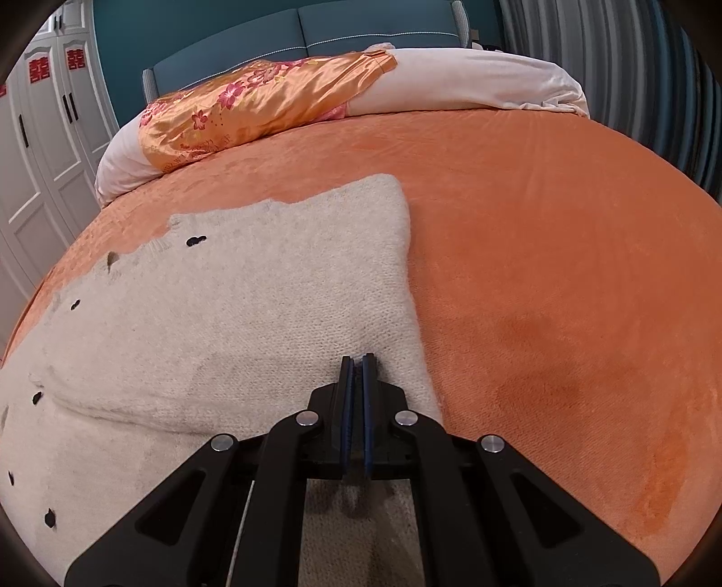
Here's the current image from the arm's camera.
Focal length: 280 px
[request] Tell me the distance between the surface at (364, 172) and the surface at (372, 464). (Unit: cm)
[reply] about 26.9 cm
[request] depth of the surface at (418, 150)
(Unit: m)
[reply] about 0.306 m
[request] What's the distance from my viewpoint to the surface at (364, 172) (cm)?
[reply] about 27.1 cm
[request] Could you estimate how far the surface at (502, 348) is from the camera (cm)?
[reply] about 11.0 cm
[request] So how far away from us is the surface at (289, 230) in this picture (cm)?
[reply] about 17.8 cm
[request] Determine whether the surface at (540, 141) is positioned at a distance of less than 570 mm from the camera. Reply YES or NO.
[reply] YES
